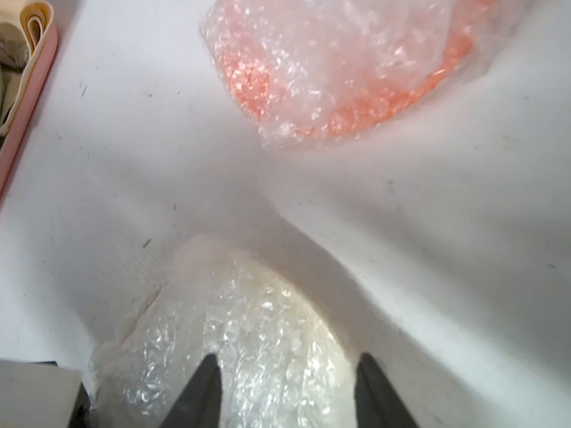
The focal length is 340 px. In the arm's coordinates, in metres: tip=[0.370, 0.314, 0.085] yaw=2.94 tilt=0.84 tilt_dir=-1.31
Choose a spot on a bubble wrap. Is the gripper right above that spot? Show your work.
Bubble wrap: at (282, 388)
Going straight down, the gripper lands at: (359, 335)
Gap right in the picture ≈ -0.029 m
Gap up in the picture ≈ -0.020 m
Picture right, in the arm's axes = (cos(yaw), sin(yaw)) = (cos(2.94), sin(2.94)) = (-0.980, 0.200)
Picture up, in the arm's axes = (-sin(yaw), cos(yaw)) = (-0.200, -0.980)
Move = gap right × picture right + gap up × picture up = -0.029 × (-0.980, 0.200) + (-0.020) × (-0.200, -0.980) = (0.032, 0.014) m
Goal = tip + move = (0.370, 0.314) + (0.032, 0.014) = (0.402, 0.328) m
Distance to move = √(0.032² + 0.014²) = 0.035 m
Lined up (within 0.02 m)? 0.035 ≥ 0.02, so no
